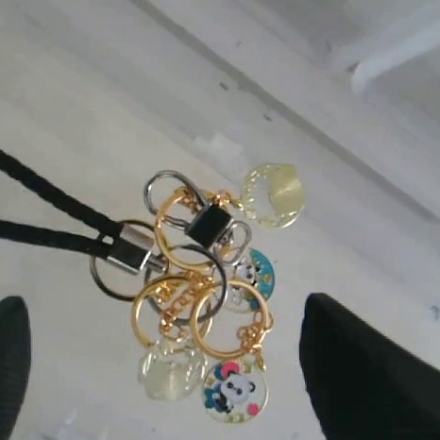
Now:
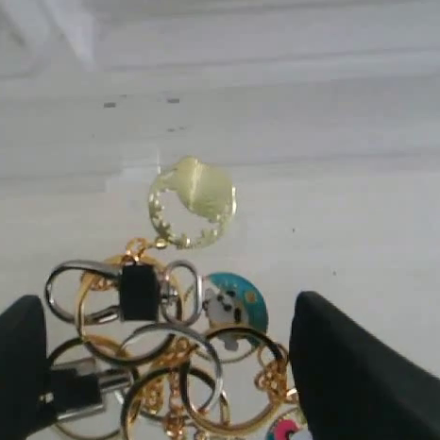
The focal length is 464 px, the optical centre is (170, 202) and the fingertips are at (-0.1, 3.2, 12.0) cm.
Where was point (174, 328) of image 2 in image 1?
[215, 260]
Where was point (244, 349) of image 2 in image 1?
[242, 307]
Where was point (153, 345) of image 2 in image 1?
[192, 261]
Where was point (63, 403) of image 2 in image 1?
[116, 252]
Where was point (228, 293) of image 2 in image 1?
[256, 267]
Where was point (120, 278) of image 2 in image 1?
[207, 208]
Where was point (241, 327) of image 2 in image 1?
[253, 291]
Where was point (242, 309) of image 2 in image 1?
[257, 283]
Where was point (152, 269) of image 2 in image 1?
[229, 217]
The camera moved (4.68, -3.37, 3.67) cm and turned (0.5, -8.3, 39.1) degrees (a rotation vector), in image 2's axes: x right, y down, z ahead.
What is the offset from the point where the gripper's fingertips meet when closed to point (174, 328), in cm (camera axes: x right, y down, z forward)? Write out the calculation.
In image 1: (215, 260)
Lens distortion: small
Corrected for the turn = (215, 260) rotated by (-0.5, 8.3, -39.1) degrees = (308, 200)
Shift in x = 308 - 174 = 134 px
Pixels from centre = 308 - 170 = 138 px
Depth = (focal length * move right - pixels from centre * move ahead) / shift = (464 * 4.68 - 138 * 3.67) / 134 = (2171.52 - 506.46) / 134 = 1665.06 / 134 = 12.4 cm
Right of the camera = (x - centre x) * depth / focal length = (174 - 170) * 12.4 / 464 = 0.1 cm
Down from the camera = (y - centre y) * depth / focal length = (328 - 202) * 12.4 / 464 = 3.4 cm
Offset = (right, down, depth) - fingertips = (0.1, 3.4, 12.4) - (-0.1, 3.2, 12.0) = (0.2, 0.2, 0.4) cm
Would closing now pinch that exact spot? yes
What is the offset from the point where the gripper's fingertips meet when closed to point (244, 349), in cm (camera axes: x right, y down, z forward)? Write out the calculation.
In image 1: (242, 307)
Lens distortion: small
Corrected for the turn = (242, 307) rotated by (-0.5, 8.3, -39.1) degrees = (363, 221)
Shift in y = 221 - 349 = -128 px
Pixels from centre = 221 - 202 = 19 px
Depth = (focal length * move down - pixels from centre * move ahead) / shift = (464 * (-3.37) - 19 * 3.67) / (-128) = (-1563.68 - 69.73) / (-128) = -1633.41 / (-128) = 12.8 cm
Right of the camera = (x - centre x) * depth / focal length = (244 - 170) * 12.8 / 464 = 2.0 cm
Down from the camera = (y - centre y) * depth / focal length = (349 - 202) * 12.8 / 464 = 4.1 cm
Offset = (right, down, depth) - fingertips = (2.0, 4.1, 12.8) - (-0.1, 3.2, 12.0) = (2.1, 0.9, 0.8) cm
Would closing now pinch that exact spot? maybe
